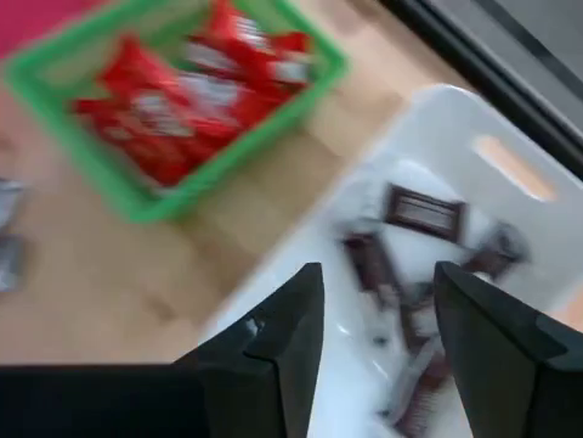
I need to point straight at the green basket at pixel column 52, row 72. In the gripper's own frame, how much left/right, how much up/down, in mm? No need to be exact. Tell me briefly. Move the gripper 175 mm left and 54 mm up.
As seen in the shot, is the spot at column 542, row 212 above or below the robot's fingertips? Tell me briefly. The spot at column 542, row 212 appears above the robot's fingertips in the shot.
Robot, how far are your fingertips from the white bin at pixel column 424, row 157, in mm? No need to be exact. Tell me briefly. Something like 184 mm.
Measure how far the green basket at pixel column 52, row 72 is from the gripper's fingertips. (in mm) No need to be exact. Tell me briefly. It measures 226 mm.
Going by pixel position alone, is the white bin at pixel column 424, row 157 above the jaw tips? Yes.
